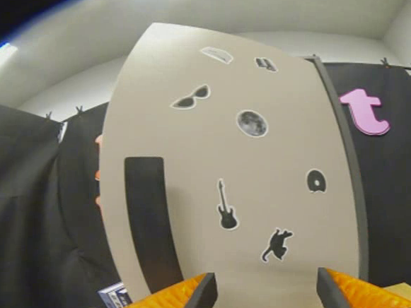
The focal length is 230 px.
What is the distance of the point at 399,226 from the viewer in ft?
2.04

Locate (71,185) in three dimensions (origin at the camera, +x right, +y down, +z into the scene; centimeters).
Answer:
(-81.6, 16.1, 121.9)

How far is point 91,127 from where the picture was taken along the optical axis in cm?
133.4

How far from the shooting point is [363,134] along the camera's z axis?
2.596 feet

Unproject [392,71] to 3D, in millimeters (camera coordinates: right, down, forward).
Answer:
(881, -557, 835)

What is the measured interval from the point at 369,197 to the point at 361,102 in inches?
19.35

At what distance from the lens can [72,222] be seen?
1138 millimetres

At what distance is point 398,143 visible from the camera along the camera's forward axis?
723 mm

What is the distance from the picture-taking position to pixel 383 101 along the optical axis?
803mm

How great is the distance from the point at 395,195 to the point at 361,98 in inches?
20.29

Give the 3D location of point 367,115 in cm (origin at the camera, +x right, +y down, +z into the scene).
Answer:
(66.5, -22.2, 80.8)

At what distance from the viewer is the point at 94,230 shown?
108.9 cm

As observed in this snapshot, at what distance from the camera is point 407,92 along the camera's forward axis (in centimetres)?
77.3

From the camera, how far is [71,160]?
1287mm

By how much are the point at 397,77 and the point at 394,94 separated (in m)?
0.15

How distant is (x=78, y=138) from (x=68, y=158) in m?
0.16

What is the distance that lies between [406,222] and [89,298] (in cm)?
163.4
